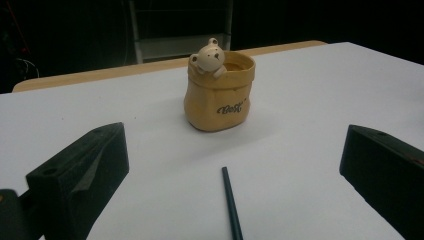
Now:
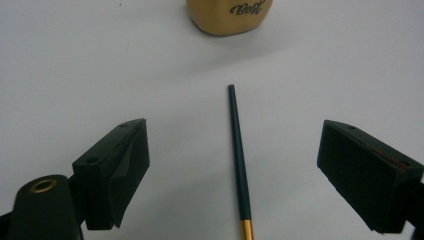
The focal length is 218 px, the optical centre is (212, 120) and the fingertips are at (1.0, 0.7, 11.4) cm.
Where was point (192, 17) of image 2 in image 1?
[189, 120]
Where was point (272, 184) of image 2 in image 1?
out of view
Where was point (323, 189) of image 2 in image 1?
out of view
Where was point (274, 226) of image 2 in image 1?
out of view
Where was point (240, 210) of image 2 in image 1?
out of view
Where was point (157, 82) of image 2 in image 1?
[159, 170]
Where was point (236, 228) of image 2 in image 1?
out of view
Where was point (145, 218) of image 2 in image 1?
out of view
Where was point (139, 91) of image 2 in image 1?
[143, 179]
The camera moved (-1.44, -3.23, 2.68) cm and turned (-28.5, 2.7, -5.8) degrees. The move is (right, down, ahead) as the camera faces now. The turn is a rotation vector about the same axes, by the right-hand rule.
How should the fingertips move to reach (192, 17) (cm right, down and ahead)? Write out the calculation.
Same point in image 1: (189, 120)
Lens distortion: small
Corrected for the turn = (189, 120) rotated by (28.5, -2.7, 5.8) degrees = (181, -2)
Parallax in y = -2 − 17 = -19 px
Pixels from centre = -2 − 120 = -122 px
Depth = (focal length × move down − pixels from centre × move ahead) ÷ parallax = (218 × (-3.23) − (-122) × 2.68) ÷ (-19) = (-704.14 − (-326.96)) ÷ (-19) = -377.18 ÷ (-19) = 19.9 cm
Right of the camera = (x − centre x) × depth ÷ focal length = (192 − 212) × 19.9 ÷ 218 = -1.8 cm
Down from the camera = (y − centre y) × depth ÷ focal length = (17 − 120) × 19.9 ÷ 218 = -9.4 cm
Offset = (right, down, depth) − fingertips = (-1.8, -9.4, 19.9) − (1.0, 0.7, 11.4) = (-2.8, -10.1, 8.5) cm
Between the fingers? no
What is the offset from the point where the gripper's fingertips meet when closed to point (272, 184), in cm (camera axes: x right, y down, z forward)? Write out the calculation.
Same point in image 1: out of view, so can't triangulate
Depth by eye ≈ 15.9 cm
Right of the camera = (x − centre x) × depth ÷ focal length = (272 − 212) × 15.9 ÷ 218 = 4.4 cm
Down from the camera = (y − centre y) × depth ÷ focal length = (184 − 120) × 15.9 ÷ 218 = 4.7 cm
Offset = (right, down, depth) − fingertips = (4.4, 4.7, 15.9) − (1.0, 0.7, 11.4) = (3.4, 4.0, 4.5) cm
Between the fingers? no
